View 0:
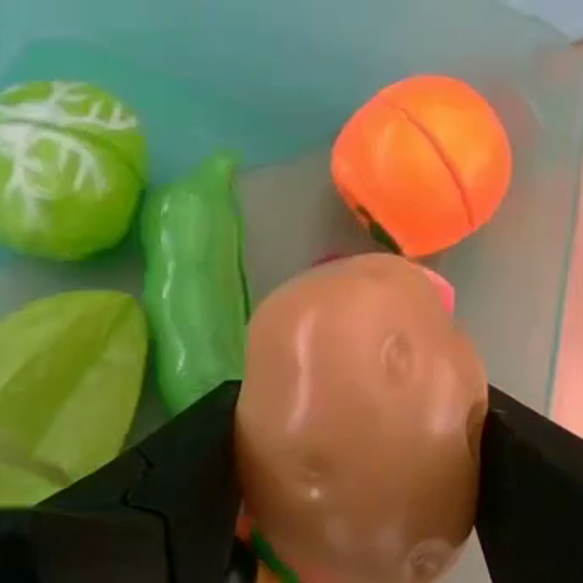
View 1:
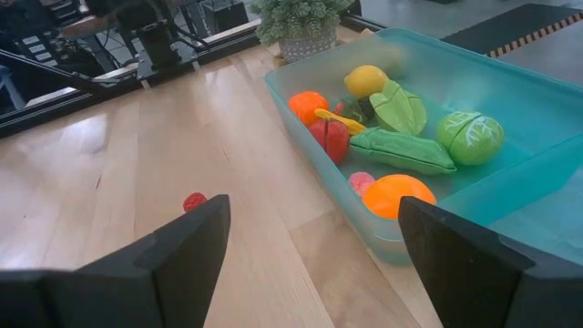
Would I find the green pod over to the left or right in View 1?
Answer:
Right
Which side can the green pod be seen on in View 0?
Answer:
Left
